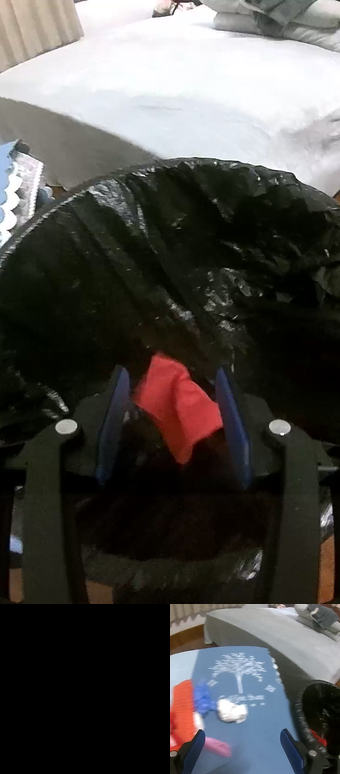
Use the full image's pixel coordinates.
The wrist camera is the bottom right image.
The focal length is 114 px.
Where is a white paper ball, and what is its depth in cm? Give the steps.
Pixel: (232, 711)
Endpoints: (217, 708), (247, 716)
Apparent span = √((247 − 217)² + (716 − 708)²) = 31 px
Physical span ≈ 7.6 cm
Depth = focal length × physical span ÷ apparent span = 114 × 7.6 ÷ 31 = 27.9 cm
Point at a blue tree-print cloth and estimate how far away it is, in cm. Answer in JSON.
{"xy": [251, 758], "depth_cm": 23.6}
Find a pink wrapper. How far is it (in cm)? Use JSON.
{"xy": [217, 746], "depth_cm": 21.7}
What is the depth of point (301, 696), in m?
0.318
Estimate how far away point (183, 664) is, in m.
0.421
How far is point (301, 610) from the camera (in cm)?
104.9
